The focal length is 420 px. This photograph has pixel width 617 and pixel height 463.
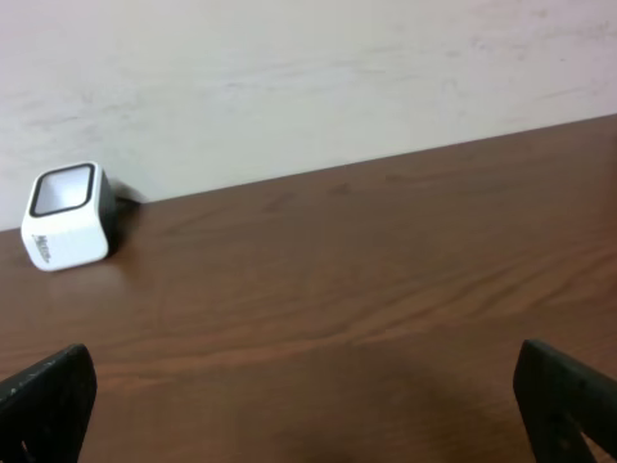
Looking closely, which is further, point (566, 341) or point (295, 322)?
point (295, 322)

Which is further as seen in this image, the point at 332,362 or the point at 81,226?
the point at 81,226

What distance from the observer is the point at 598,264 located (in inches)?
13.87

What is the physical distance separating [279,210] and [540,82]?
0.423 metres

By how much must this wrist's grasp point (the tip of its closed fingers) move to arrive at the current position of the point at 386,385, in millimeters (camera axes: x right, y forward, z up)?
(55, 188, -69)

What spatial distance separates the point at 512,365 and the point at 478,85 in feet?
1.458

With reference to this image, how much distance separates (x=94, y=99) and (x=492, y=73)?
1.789 feet

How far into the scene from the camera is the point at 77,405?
0.281 feet

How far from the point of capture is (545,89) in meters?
0.610

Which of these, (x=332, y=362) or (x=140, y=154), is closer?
(x=332, y=362)

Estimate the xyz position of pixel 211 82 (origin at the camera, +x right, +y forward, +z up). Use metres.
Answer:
(-0.128, 0.546, 0.196)

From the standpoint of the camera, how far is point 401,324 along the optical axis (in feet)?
1.079

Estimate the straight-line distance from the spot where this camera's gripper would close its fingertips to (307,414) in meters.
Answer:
0.197

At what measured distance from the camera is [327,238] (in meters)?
0.456

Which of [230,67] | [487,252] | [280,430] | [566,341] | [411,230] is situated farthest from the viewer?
[230,67]

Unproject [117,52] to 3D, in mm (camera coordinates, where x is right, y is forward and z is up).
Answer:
(-239, 514, 225)

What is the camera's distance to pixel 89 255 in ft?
1.568

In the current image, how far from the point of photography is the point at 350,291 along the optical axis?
37.3 cm

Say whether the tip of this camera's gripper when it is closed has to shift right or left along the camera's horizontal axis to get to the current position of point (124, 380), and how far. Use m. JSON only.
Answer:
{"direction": "left", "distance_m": 0.142}

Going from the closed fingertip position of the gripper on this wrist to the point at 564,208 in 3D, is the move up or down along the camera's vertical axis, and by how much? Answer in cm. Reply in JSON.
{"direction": "up", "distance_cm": 5.8}

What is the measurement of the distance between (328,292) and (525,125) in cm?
45.7

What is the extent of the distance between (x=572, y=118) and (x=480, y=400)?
0.552 m

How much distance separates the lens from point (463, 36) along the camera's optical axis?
1.832 ft

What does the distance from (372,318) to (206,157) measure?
1.209 feet

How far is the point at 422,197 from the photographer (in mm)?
500

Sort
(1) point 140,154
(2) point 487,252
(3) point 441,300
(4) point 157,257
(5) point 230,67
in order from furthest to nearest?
1. (1) point 140,154
2. (5) point 230,67
3. (4) point 157,257
4. (2) point 487,252
5. (3) point 441,300

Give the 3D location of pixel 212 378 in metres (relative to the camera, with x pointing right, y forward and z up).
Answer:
(-0.072, 0.310, -0.110)
